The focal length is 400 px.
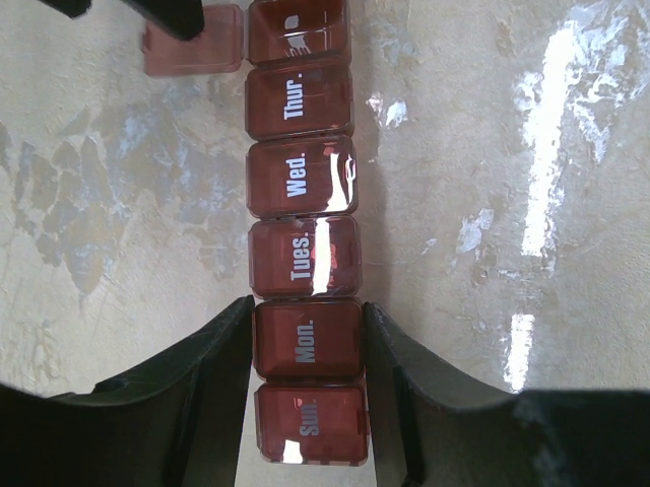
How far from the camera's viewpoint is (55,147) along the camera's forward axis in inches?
8.32

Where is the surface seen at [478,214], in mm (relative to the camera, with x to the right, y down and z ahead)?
(60, -13, 160)

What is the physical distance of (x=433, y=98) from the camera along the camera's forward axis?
16.2 cm

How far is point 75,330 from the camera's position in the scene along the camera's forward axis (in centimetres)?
21.5

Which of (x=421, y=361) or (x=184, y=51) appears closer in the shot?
(x=421, y=361)

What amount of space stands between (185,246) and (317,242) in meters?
0.090

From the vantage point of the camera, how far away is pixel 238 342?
0.115 m

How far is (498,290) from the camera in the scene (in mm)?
160

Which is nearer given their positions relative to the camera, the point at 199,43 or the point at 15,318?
the point at 199,43

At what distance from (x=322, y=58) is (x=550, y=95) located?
0.292 feet

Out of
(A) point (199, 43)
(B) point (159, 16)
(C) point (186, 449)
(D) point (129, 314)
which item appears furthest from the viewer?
(D) point (129, 314)

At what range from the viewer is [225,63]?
14.8 centimetres

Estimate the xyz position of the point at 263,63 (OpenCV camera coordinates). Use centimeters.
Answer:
(-2.5, -6.9, 14.7)

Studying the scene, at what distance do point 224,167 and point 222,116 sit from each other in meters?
0.024

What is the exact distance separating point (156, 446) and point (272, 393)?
7.4cm

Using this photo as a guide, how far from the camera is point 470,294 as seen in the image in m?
0.163

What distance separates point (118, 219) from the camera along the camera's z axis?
0.669ft

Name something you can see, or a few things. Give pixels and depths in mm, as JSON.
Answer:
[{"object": "strip", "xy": [300, 193], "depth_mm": 136}]
